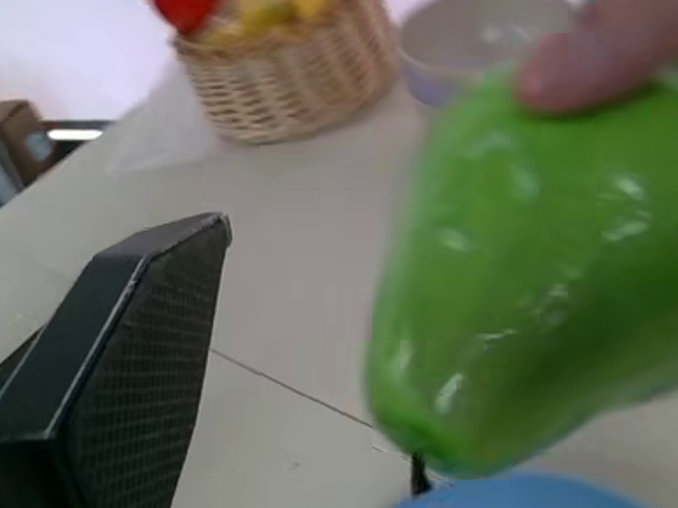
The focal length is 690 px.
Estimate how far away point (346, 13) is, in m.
0.60
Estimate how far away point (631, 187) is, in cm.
10.5
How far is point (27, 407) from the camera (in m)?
0.06
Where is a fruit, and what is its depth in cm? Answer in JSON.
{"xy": [549, 297], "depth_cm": 10.2}
